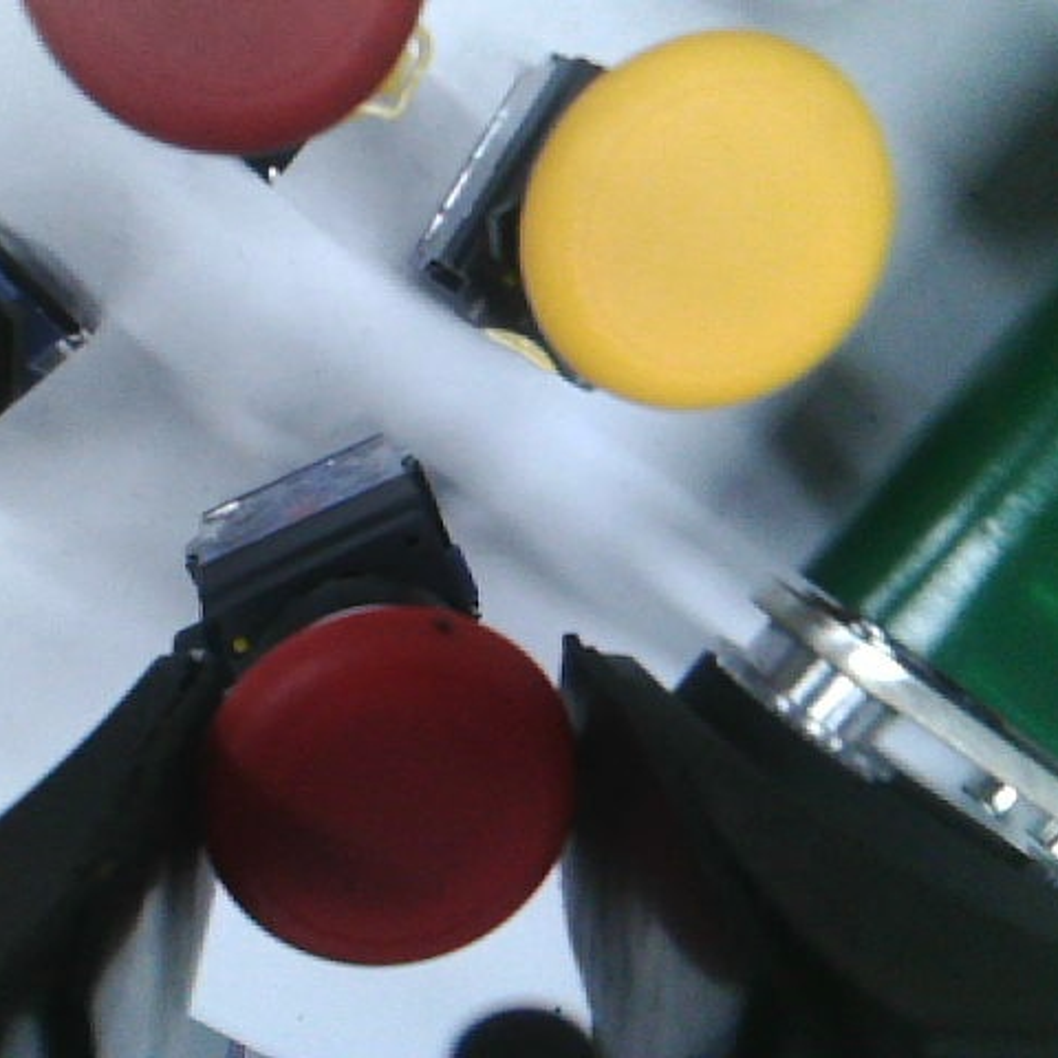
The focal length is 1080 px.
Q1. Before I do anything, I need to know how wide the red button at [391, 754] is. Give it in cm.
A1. 3.6

